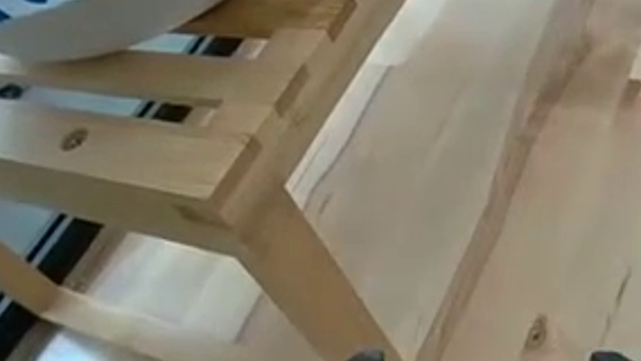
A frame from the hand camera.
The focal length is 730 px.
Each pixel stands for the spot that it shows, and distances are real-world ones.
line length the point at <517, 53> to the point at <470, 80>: 3.2 centimeters
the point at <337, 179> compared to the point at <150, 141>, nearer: The point at <150, 141>
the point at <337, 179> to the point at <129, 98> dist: 20.7 centimeters
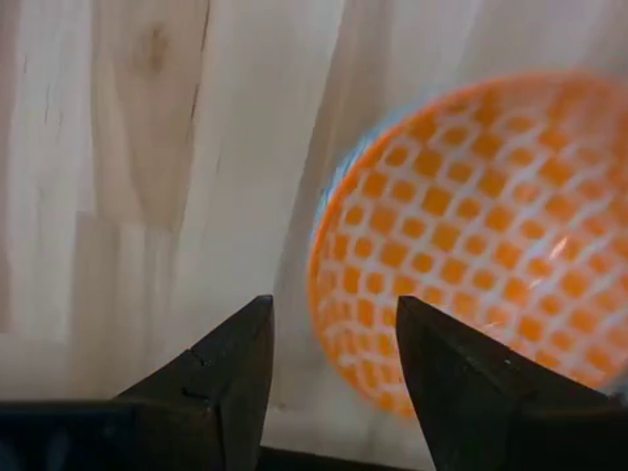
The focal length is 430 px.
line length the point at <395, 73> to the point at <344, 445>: 19.5 centimeters
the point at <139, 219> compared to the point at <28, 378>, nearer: The point at <139, 219>
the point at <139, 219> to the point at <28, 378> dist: 10.9 centimeters
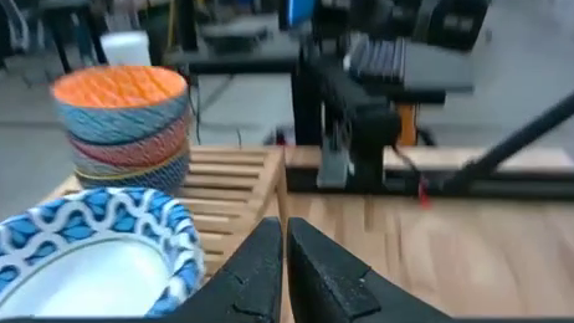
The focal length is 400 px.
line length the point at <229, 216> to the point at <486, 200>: 47.9 centimeters
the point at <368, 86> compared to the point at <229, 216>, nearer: The point at <229, 216>
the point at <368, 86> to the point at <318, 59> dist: 28.1 centimeters
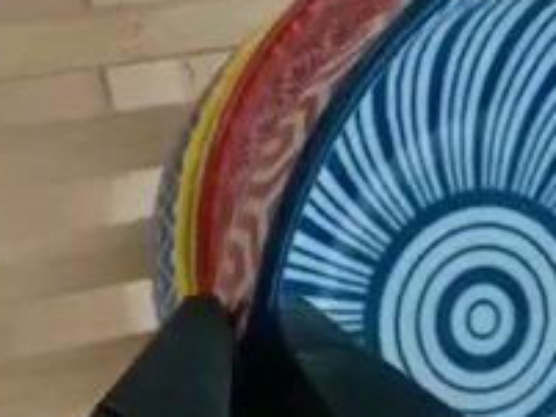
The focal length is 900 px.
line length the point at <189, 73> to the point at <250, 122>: 11.9 centimeters
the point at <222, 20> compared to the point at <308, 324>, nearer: The point at <308, 324>
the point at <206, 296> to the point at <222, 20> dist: 14.4 centimeters
